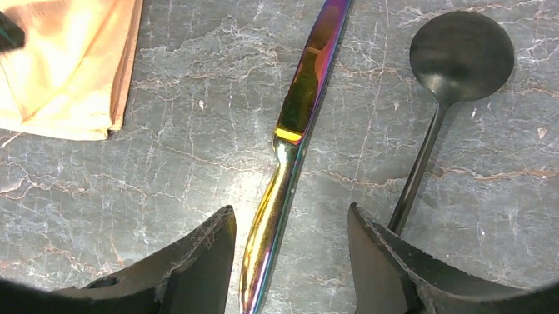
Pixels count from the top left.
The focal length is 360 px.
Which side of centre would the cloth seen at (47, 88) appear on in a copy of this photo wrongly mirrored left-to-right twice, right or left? Left
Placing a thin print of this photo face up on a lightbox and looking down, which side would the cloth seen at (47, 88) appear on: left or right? Left
